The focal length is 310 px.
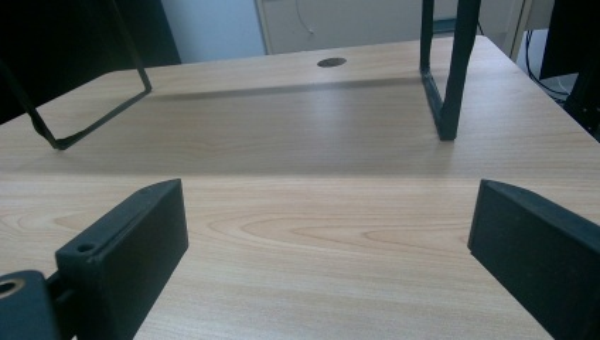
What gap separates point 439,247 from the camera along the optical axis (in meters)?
0.182

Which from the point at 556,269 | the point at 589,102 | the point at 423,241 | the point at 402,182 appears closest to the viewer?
the point at 556,269

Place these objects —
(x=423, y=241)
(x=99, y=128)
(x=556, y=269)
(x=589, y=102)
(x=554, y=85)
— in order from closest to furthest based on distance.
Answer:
(x=556, y=269), (x=423, y=241), (x=99, y=128), (x=589, y=102), (x=554, y=85)

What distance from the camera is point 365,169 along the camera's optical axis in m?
0.257

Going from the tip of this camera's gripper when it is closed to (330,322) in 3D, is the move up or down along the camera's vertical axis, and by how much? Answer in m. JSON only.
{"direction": "down", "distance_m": 0.070}

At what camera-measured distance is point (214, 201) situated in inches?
9.86

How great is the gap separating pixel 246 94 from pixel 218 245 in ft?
0.945

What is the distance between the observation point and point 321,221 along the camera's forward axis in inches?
8.42

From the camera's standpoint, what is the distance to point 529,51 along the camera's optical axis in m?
1.468

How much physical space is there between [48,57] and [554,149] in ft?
4.352

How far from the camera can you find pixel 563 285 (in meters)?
0.064

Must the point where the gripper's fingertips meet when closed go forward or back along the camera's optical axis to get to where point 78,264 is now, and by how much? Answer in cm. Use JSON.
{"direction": "back", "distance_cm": 5.7}

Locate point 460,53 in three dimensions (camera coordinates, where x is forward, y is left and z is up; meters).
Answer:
(0.224, -0.118, 0.085)

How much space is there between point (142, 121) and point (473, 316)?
0.429 meters

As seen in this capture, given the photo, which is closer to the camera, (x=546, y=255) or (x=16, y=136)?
(x=546, y=255)

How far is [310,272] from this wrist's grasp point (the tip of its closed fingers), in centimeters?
8.7

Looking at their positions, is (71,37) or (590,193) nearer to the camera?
(590,193)

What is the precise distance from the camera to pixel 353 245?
0.193m

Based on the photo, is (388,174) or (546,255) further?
(388,174)

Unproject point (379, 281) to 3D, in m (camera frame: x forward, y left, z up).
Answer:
(0.170, -0.045, -0.062)

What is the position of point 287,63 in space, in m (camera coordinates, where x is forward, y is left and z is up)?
(0.549, 0.021, 0.190)

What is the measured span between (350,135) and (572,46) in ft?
4.759

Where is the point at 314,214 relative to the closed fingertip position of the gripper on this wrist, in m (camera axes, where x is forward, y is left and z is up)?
(0.109, -0.002, -0.026)

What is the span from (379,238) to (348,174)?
0.238 feet

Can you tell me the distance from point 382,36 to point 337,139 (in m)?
1.362

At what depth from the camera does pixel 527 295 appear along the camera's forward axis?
7.4 centimetres

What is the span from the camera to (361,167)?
0.259 m
